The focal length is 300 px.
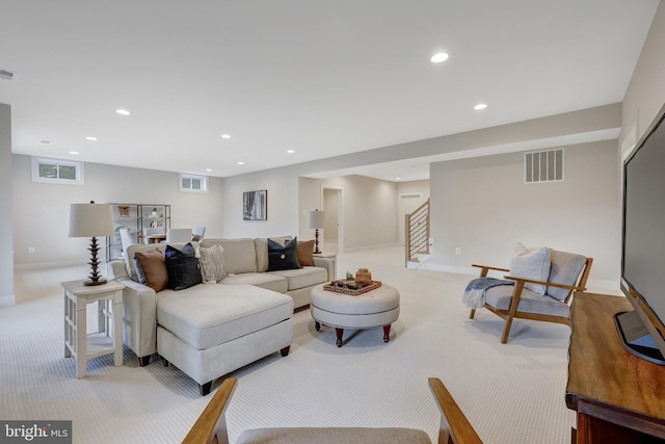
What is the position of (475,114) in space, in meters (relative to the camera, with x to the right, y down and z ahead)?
(1.92, -1.44, 4.02)

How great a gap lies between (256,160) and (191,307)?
552 cm

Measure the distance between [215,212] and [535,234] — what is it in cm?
890

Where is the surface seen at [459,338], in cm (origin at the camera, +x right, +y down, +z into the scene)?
(119, 109, 280)

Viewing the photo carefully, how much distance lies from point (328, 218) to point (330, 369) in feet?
29.2

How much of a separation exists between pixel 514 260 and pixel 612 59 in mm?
1982

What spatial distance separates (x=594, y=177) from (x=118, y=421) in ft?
19.9

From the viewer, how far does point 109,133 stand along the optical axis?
487 cm

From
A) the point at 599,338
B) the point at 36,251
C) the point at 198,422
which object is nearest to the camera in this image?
the point at 198,422

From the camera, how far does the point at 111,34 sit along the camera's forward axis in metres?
2.24

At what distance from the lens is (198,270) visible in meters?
2.87

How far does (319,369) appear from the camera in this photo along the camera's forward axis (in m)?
2.24

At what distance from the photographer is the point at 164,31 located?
2211 millimetres

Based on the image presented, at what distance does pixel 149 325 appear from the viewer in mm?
2252

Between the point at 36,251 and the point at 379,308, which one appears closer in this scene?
the point at 379,308

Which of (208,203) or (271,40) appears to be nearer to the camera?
(271,40)

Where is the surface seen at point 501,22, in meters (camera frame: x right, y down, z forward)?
(1.20, -1.42, 2.12)

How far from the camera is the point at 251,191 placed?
29.3 feet

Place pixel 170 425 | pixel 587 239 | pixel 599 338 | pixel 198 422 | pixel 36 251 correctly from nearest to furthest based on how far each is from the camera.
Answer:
pixel 198 422
pixel 599 338
pixel 170 425
pixel 587 239
pixel 36 251

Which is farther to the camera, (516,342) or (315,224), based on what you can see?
(315,224)

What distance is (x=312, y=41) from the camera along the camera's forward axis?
2348mm

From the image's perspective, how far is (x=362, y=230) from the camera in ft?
31.1

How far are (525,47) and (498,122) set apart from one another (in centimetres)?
209
